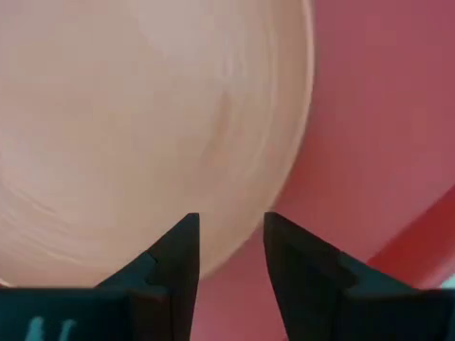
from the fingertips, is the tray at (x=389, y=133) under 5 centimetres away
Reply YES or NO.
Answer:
NO
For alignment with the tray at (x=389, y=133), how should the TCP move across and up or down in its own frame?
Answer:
right by 82 millimetres / up by 21 millimetres
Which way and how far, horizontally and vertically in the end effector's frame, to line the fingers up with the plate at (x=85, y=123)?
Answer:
left by 74 millimetres / up by 21 millimetres
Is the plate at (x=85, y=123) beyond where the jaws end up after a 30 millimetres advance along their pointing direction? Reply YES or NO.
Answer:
YES
